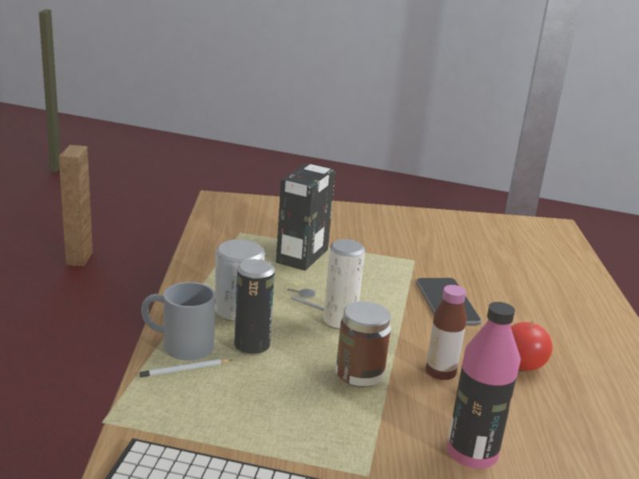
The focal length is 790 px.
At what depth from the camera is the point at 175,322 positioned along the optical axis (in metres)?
1.098

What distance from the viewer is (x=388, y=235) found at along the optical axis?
5.113 feet

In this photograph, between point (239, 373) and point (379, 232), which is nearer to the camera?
point (239, 373)

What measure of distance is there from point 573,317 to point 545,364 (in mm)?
202

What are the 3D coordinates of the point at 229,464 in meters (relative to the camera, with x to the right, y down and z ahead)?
(-0.104, 0.259, 0.913)

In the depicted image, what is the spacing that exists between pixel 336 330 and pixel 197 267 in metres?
0.295

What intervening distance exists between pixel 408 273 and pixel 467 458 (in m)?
0.500

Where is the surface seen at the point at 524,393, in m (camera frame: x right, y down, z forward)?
(0.288, 0.217, 1.112)

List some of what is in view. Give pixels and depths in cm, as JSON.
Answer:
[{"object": "box", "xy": [304, 215], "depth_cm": 135.1}, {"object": "pen", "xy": [182, 367], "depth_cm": 109.3}, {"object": "bottle", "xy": [485, 391], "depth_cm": 91.7}, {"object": "jar", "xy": [363, 343], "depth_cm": 105.9}]

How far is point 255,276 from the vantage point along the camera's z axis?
108.7 centimetres

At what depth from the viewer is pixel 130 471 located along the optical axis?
89.0 cm

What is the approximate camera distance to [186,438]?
0.972m

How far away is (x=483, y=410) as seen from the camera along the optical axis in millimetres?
928

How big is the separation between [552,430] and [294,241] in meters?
0.546

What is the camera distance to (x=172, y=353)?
1122 mm

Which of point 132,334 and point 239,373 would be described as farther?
point 132,334

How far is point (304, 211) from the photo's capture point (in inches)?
53.05

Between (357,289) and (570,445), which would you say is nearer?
(570,445)
